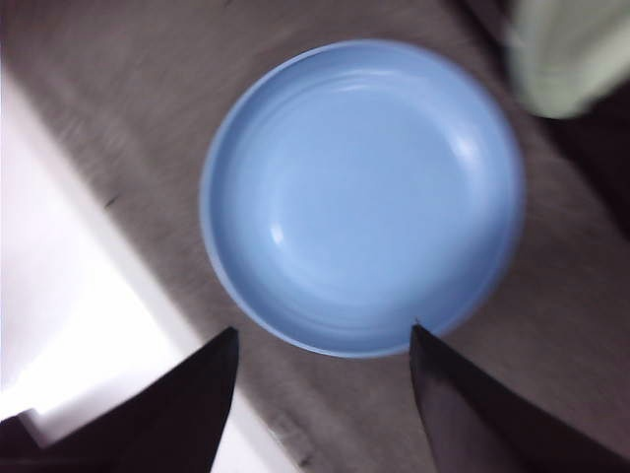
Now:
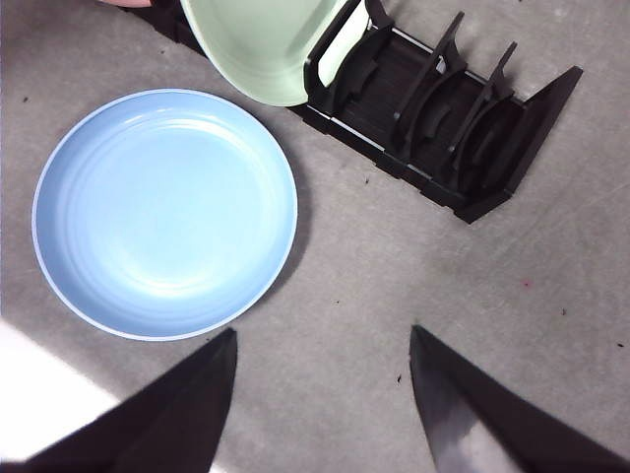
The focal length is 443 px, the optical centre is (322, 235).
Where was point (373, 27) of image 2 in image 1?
out of view
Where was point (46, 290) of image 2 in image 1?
[192, 242]
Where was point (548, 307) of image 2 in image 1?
out of view
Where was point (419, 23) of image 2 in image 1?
out of view
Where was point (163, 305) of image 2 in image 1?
[314, 304]
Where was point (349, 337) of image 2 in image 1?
hidden
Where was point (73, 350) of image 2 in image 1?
[205, 316]
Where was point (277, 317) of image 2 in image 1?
hidden
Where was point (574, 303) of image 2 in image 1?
out of view
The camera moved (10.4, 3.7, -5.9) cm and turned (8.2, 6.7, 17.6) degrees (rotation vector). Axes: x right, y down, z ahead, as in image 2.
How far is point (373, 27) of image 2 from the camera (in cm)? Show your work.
Same point in image 1: out of view, so can't triangulate
Depth by eye ≈ 39.1 cm
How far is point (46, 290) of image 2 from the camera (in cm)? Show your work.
Same point in image 1: (192, 242)
Lens distortion: small
Without the rotation = (192, 242) rotated by (-8.2, -6.7, -17.6) degrees = (150, 357)
Parallax in x = 150 − 46 = 104 px
Pixels from centre = 150 − 322 = -172 px
Depth = (focal length × move right − pixels from centre × move ahead) ÷ parallax = (443 × 10.4 − (-172) × (-5.9)) ÷ 104 = (4607.2 − 1014.8) ÷ 104 = 3592.4 ÷ 104 = 34.5 cm
